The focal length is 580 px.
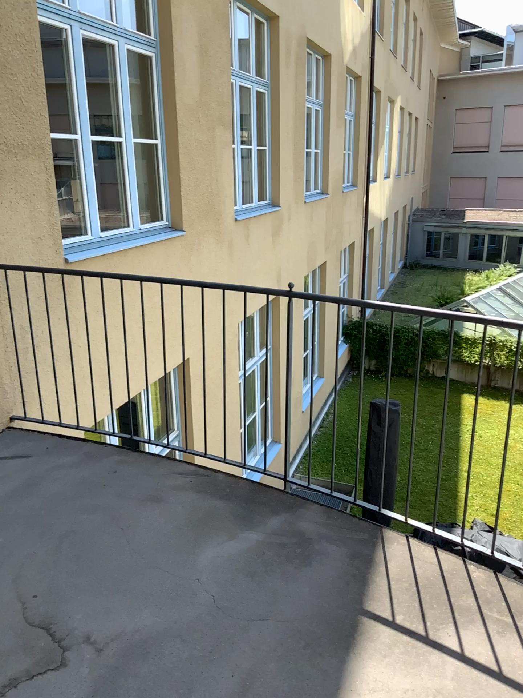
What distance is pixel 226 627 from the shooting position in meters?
2.06

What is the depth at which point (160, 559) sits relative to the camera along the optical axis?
7.91 feet

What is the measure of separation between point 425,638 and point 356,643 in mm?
236

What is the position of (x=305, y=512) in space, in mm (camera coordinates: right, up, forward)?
(210, -801, 2719)

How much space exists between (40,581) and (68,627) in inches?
11.7

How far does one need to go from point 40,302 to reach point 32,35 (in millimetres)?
1637

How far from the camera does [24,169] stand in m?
3.58

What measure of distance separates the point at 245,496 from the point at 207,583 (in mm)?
636

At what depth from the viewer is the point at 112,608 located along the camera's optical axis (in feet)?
7.08

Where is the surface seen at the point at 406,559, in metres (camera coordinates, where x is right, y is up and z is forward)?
(0.60, -0.89, 2.39)

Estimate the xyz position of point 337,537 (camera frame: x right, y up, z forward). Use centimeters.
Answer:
(34, -86, 254)

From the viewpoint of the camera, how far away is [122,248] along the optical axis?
4.68 m

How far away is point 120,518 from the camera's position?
2.69m

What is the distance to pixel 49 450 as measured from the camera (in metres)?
3.35

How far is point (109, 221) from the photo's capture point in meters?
4.61

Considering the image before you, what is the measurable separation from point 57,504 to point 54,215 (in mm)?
1955

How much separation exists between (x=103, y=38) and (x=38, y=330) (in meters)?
2.25

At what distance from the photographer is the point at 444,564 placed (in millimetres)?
2354

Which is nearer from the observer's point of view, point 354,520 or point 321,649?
point 321,649
